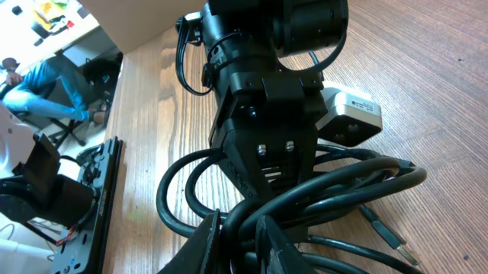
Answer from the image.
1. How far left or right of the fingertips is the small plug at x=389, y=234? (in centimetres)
right by 12.9 cm
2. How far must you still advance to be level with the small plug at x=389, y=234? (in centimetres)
8.9 cm
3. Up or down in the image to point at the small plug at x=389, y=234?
down
